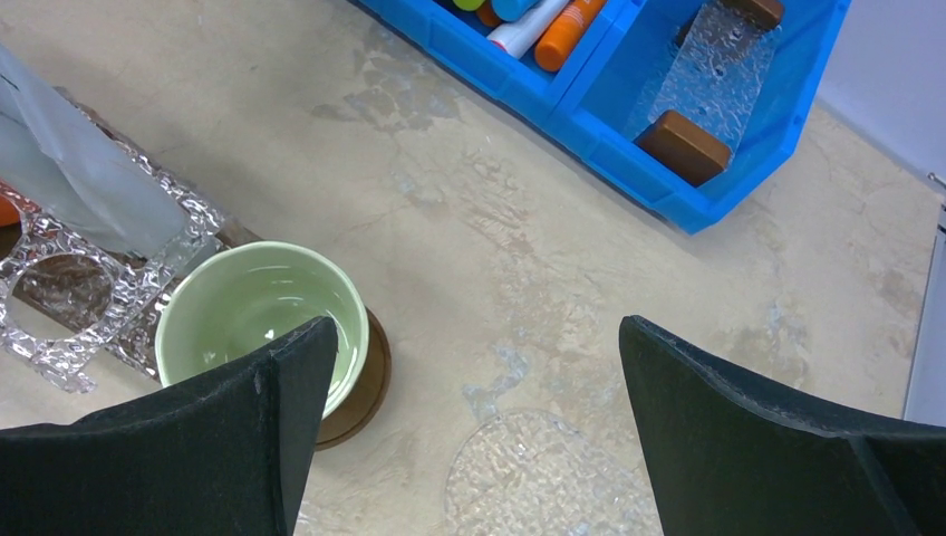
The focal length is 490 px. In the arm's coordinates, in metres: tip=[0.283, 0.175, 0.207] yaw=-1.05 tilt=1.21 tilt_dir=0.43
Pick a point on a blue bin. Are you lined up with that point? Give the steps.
Blue bin: pixel (576, 103)
Going straight down, the gripper lands at: (409, 381)
Offset right in the picture ≈ 0.105 m
Offset up in the picture ≈ 0.193 m
Picture right, in the arm's axes = (cos(yaw), sin(yaw)) = (cos(-1.05), sin(-1.05)) = (0.498, -0.867)
Picture up, in the arm's axes = (-sin(yaw), cos(yaw)) = (0.867, 0.498)
Move = offset right × picture right + offset up × picture up = 0.105 × (0.498, -0.867) + 0.193 × (0.867, 0.498) = (0.220, 0.005) m
New position = tip + move = (0.283, 0.175) + (0.220, 0.005) = (0.503, 0.180) m
Length of the move = √(0.220² + 0.005²) = 0.220 m
Lined up (within 0.02 m)? 0.220 ≥ 0.02, so no
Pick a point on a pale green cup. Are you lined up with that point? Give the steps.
Pale green cup: pixel (267, 285)
Going straight down, the gripper lands at: (409, 381)
Offset right in the picture ≈ -0.082 m
Offset up in the picture ≈ 0.038 m
Picture right, in the arm's axes = (cos(yaw), sin(yaw)) = (cos(-1.05), sin(-1.05)) = (0.498, -0.867)
Picture up, in the arm's axes = (-sin(yaw), cos(yaw)) = (0.867, 0.498)
Move = offset right × picture right + offset up × picture up = -0.082 × (0.498, -0.867) + 0.038 × (0.867, 0.498) = (-0.008, 0.090) m
New position = tip + move = (0.283, 0.175) + (-0.008, 0.090) = (0.275, 0.265) m
Length of the move = √((-0.008)² + 0.090²) = 0.090 m
Lined up (within 0.02 m)? 0.090 ≥ 0.02, so no
